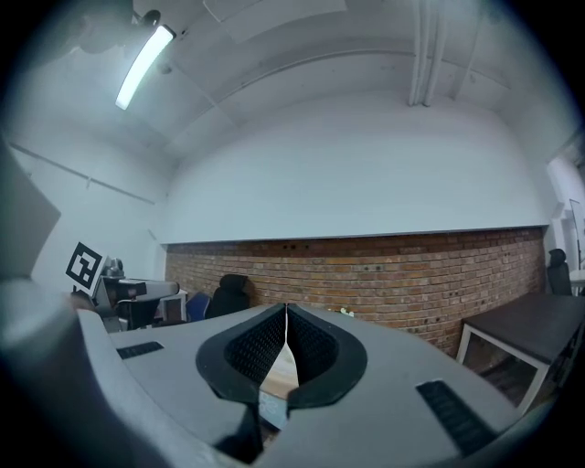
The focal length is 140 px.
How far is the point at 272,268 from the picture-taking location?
117.8 centimetres

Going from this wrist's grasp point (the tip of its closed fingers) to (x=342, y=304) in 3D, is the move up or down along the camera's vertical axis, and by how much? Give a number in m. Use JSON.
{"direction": "down", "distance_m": 0.449}

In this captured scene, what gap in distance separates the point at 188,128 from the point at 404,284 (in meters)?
3.257

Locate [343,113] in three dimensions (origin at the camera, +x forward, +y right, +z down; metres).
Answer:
(1.067, 0.523, -1.227)

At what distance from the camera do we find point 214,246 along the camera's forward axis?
1.499 meters

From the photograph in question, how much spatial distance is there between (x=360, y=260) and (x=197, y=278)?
71.62 inches

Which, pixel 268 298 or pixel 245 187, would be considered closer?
pixel 268 298

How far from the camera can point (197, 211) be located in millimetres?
1534

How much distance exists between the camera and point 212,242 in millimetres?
1462

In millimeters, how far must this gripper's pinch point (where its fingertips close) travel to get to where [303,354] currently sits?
43

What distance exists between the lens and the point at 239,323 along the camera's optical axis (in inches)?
2.89

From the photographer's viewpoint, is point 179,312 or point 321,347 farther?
point 179,312

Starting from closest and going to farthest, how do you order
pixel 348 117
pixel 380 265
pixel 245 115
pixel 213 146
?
1. pixel 380 265
2. pixel 348 117
3. pixel 245 115
4. pixel 213 146

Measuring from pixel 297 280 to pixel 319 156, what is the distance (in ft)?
3.420

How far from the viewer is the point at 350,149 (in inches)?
38.47

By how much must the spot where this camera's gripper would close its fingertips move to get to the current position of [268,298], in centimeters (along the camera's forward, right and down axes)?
(102.9, -19.0, 48.8)

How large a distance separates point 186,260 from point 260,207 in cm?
147.2

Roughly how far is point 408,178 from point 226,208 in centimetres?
161.4

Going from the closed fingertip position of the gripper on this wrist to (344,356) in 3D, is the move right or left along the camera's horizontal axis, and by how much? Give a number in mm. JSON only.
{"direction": "right", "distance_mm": 30}

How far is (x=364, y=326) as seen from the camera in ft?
0.226

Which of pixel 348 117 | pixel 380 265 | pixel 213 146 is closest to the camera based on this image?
pixel 380 265

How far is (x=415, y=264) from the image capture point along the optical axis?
78.2 cm

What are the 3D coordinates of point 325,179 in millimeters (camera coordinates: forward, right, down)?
(1004, 269, -438)

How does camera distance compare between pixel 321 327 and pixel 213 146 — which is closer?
pixel 321 327

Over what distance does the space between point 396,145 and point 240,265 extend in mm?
1755

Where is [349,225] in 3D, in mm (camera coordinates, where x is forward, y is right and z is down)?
(881, 392, -74)

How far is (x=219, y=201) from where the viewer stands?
1398 millimetres
